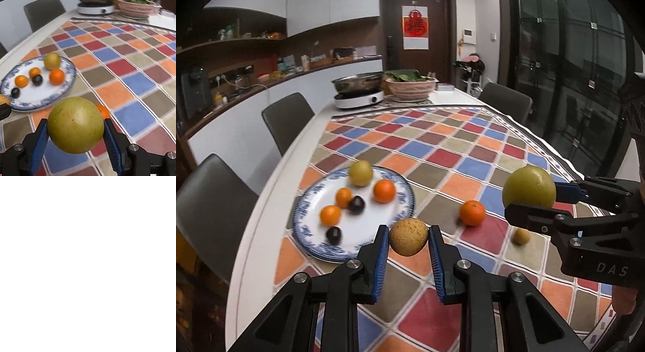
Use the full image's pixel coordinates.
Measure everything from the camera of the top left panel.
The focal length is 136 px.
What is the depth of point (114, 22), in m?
0.640
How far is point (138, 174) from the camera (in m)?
0.051
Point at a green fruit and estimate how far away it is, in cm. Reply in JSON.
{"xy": [75, 127], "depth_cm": 9.2}
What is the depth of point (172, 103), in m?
0.251
